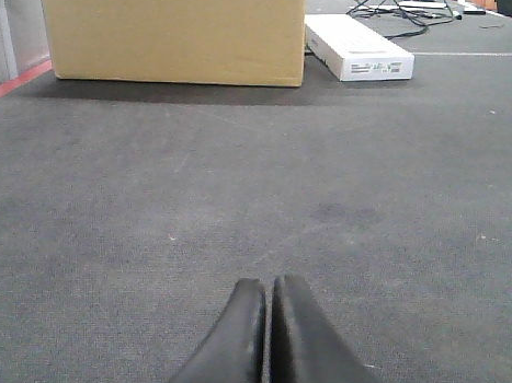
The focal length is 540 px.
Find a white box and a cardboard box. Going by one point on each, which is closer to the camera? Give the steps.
White box: pixel (360, 47), depth ≈ 109.6 cm
Cardboard box: pixel (175, 11), depth ≈ 93.2 cm
Compare the depths: 93.2 < 109.6
Closer to the camera: cardboard box
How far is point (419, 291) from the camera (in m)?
0.41
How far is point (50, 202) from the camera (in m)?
0.55
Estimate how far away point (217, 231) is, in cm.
49.5
